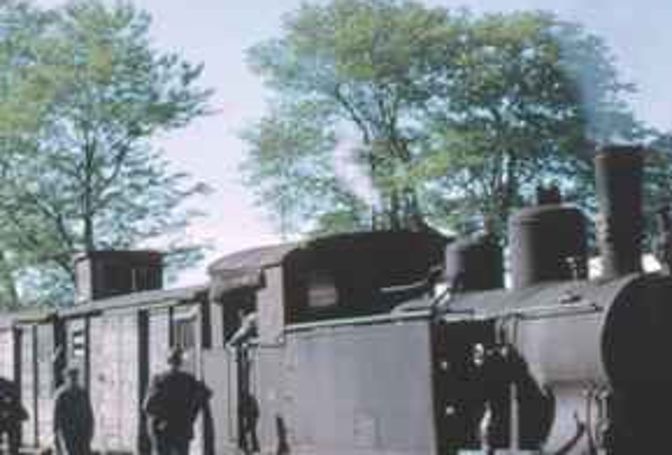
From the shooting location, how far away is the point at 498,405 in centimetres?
1159

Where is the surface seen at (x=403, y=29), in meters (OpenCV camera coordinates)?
(1.95, -5.88, 37.58)

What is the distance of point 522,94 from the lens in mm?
36938

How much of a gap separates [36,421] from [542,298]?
12.9 meters

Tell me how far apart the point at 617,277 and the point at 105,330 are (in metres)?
10.5

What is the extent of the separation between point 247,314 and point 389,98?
23182mm

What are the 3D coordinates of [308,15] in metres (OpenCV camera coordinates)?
(-0.90, -6.63, 39.25)

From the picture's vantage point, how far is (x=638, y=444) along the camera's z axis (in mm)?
10744

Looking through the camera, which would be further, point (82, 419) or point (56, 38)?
point (56, 38)

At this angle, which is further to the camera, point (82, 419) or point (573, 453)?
point (82, 419)

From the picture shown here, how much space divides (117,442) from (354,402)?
6.92 m

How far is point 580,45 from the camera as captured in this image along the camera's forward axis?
19016 mm

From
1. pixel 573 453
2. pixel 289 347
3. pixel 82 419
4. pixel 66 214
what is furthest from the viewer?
pixel 66 214

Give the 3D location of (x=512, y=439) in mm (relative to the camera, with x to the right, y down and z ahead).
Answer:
(1564, 1902, 11311)

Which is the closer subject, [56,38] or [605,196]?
[605,196]

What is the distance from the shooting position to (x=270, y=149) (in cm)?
3893

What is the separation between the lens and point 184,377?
14.2 metres

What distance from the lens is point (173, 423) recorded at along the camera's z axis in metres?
14.2

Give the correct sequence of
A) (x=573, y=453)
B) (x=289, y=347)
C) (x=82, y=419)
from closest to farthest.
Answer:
(x=573, y=453) < (x=289, y=347) < (x=82, y=419)

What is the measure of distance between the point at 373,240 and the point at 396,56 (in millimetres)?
23368

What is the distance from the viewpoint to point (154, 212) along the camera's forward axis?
3657 centimetres

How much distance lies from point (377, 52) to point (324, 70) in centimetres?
195

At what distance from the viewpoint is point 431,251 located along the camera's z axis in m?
15.3
